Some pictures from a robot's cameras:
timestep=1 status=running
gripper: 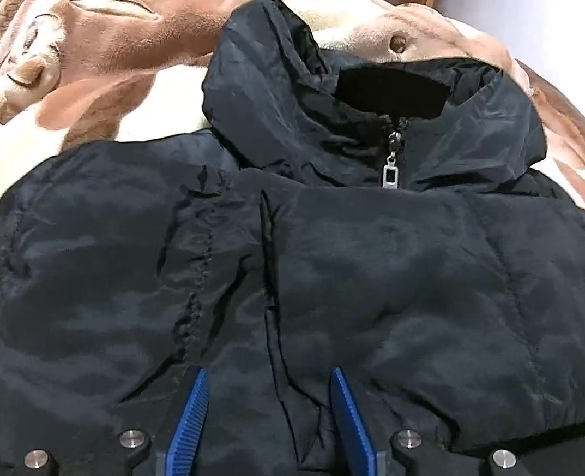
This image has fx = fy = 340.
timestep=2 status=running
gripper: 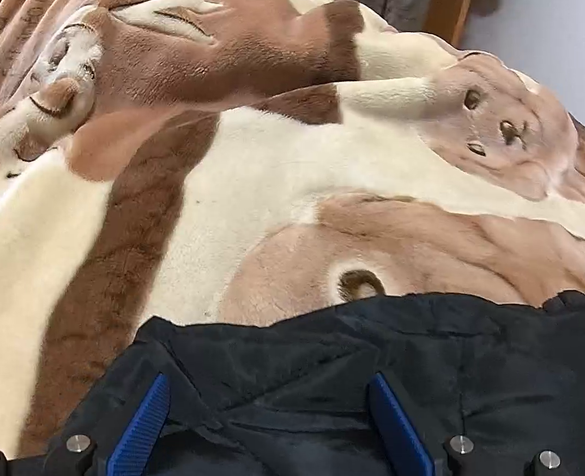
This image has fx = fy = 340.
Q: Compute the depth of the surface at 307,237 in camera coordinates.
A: About 225 mm
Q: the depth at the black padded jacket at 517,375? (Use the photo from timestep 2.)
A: About 127 mm
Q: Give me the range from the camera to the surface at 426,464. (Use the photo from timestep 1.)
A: About 59 mm
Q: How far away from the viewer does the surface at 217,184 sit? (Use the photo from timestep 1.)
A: About 152 mm
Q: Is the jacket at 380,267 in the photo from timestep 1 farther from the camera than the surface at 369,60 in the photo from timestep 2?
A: No
